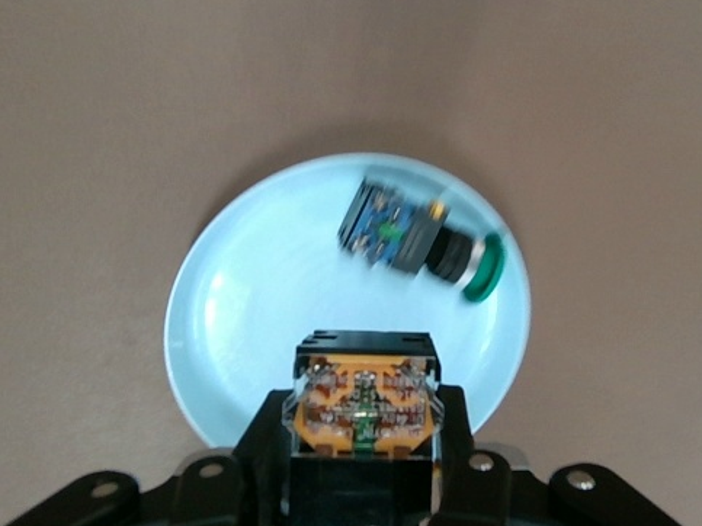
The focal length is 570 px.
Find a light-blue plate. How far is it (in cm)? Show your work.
Location: (265, 279)
Edges: (169, 307), (527, 285)
Size in pixels = sqrt((527 - 169)**2 + (307 - 285)**2) = 359 px
Physical size ~ 17.9 cm
Distance = focal length * physical size / size in pixels = 570 * 17.9 / 359 = 28.4 cm
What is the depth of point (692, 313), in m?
0.349
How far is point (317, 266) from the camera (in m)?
0.289
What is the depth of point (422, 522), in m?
0.127
